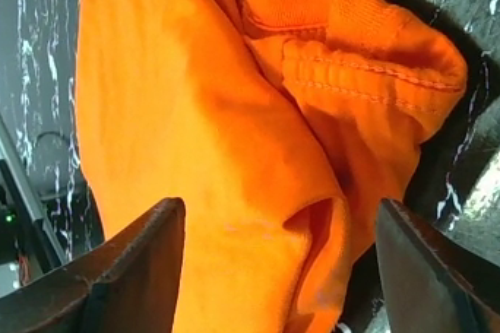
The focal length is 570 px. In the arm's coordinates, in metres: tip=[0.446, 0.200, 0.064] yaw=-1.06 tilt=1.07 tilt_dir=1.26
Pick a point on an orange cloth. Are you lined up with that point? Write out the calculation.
Orange cloth: pixel (277, 105)
Spot straight below the gripper: (307, 202)
Error right in the image ~ -0.023 m
Error up in the image ~ 0.023 m
Image right, in the arm's axes = (cos(yaw), sin(yaw)) = (cos(-1.06), sin(-1.06)) = (0.489, -0.872)
Image up, in the arm's axes = (-sin(yaw), cos(yaw)) = (0.872, 0.489)
Move = error right * image right + error up * image up = -0.023 * (0.489, -0.872) + 0.023 * (0.872, 0.489) = (0.009, 0.031) m
New position = tip + move = (0.446, 0.200) + (0.009, 0.031) = (0.455, 0.231) m
Length of the move = sqrt(0.009**2 + 0.031**2) = 0.032 m
Lined up (within 0.02 m)? 0.032 >= 0.02, so no
